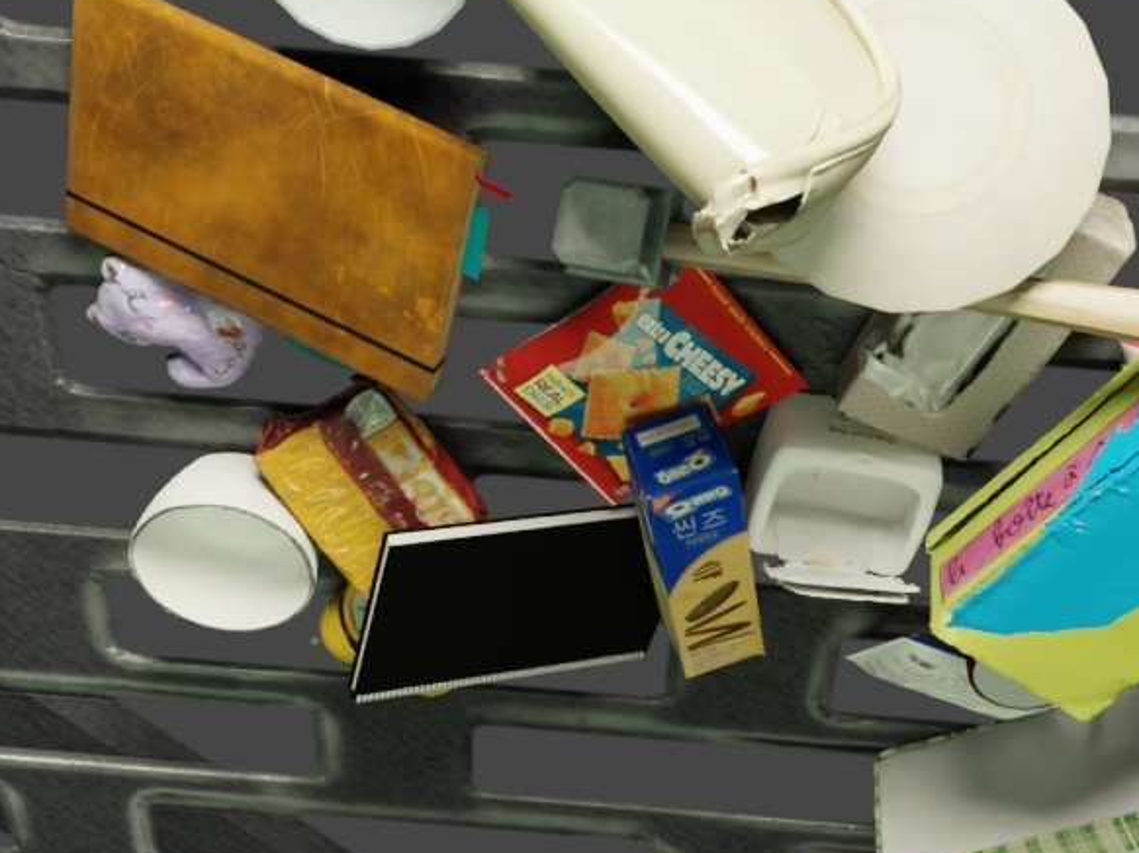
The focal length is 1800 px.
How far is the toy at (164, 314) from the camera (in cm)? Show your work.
Opposite edges: (97, 293), (248, 368)
Real span ≈ 9.8 cm
Apparent span = sqrt((248 - 97)^2 + (368 - 293)^2) = 169 px
Depth = focal length * real span / apparent span = 1800 * 9.8 / 169 = 104.4 cm
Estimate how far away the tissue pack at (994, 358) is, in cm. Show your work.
Opposite edges: (1100, 193), (893, 439)
Real span ≈ 17.8 cm
Apparent span = sqrt((1100 - 893)^2 + (439 - 193)^2) = 322 px
Depth = focal length * real span / apparent span = 1800 * 17.8 / 322 = 99.5 cm
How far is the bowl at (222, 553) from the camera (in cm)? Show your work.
Opposite edges: (173, 475), (278, 625)
Real span ≈ 11.5 cm
Apparent span = sqrt((278 - 173)^2 + (625 - 475)^2) = 183 px
Depth = focal length * real span / apparent span = 1800 * 11.5 / 183 = 113.1 cm
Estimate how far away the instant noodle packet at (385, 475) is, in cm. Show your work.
Opposite edges: (263, 431), (375, 577)
Real span ≈ 11.2 cm
Apparent span = sqrt((375 - 263)^2 + (577 - 431)^2) = 184 px
Depth = focal length * real span / apparent span = 1800 * 11.2 / 184 = 109.6 cm
